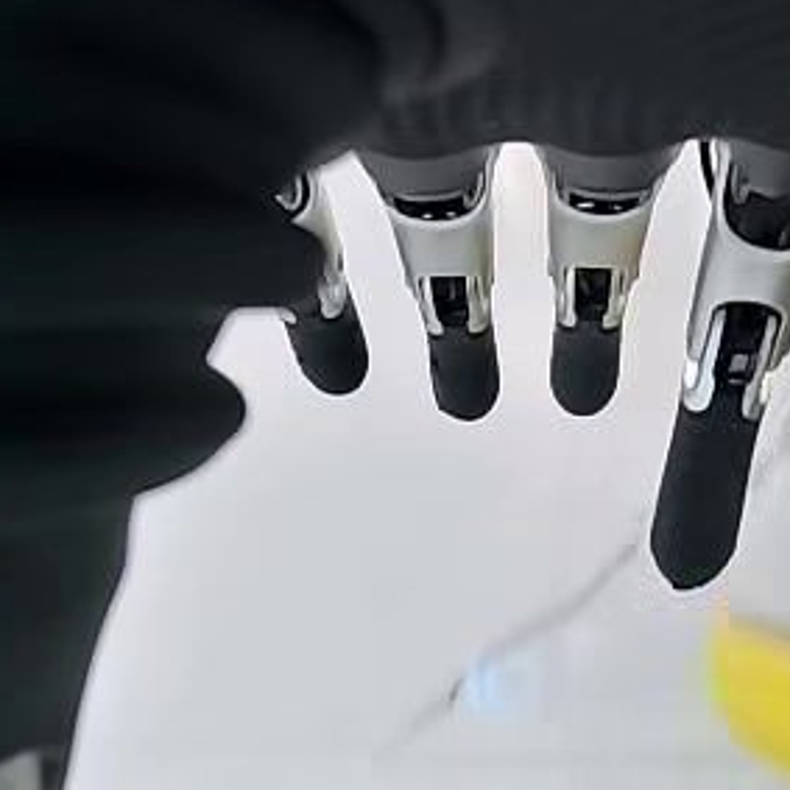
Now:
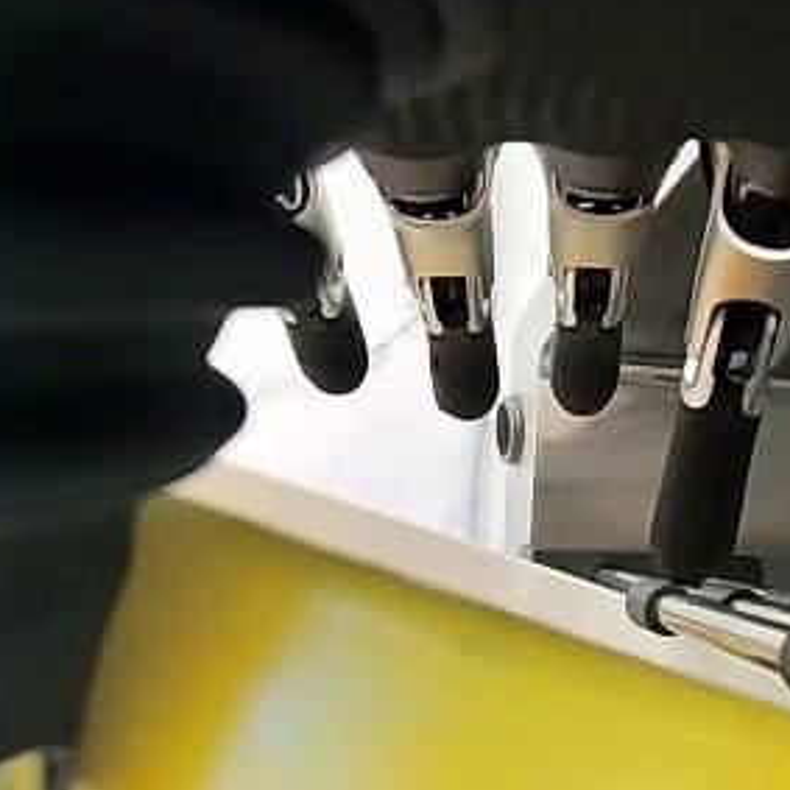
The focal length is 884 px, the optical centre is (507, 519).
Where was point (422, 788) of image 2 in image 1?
out of view
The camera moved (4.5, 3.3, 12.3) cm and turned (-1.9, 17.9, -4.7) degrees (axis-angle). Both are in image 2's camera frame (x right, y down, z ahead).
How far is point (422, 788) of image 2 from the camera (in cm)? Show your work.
Match in image 1: out of view, so can't triangulate
Depth by eye ≈ 8.9 cm
